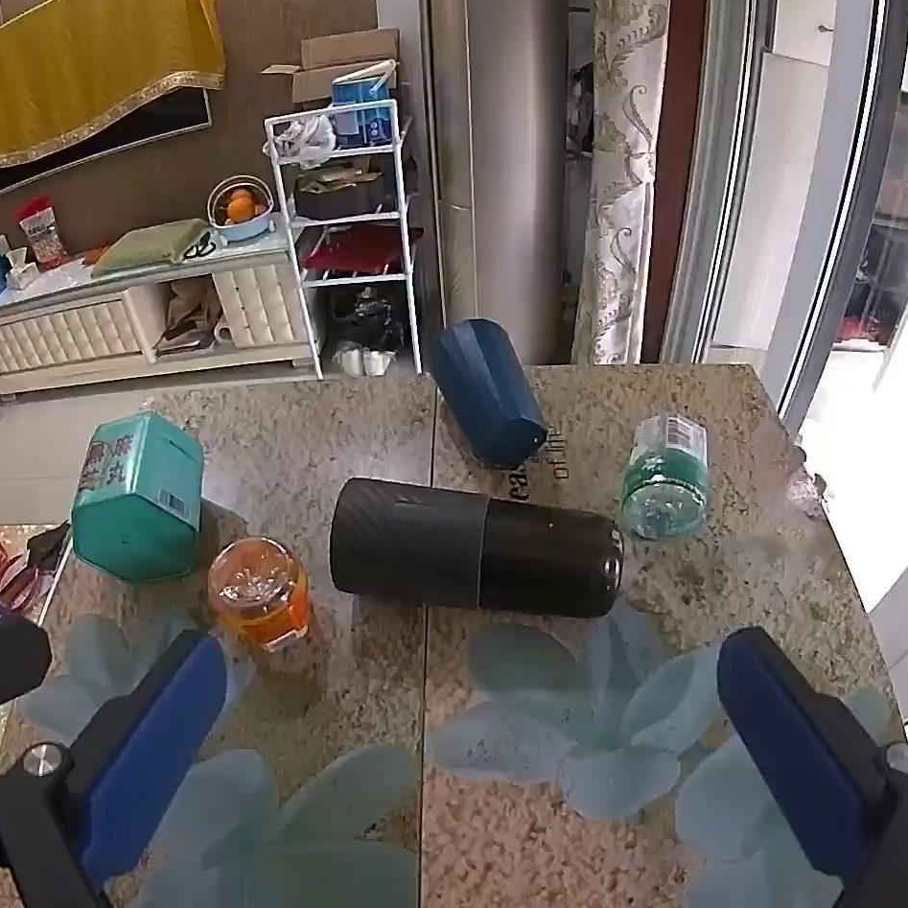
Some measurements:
Q: Should a gripper that must stay clear of the dark blue ribbed cup avoid moving left from the orange translucent jar, as seen by the camera?
A: No.
Q: Sweeping the gripper from the image's left edge toward its right edge, which object does it meet first, the orange translucent jar or the dark blue ribbed cup?
A: The orange translucent jar.
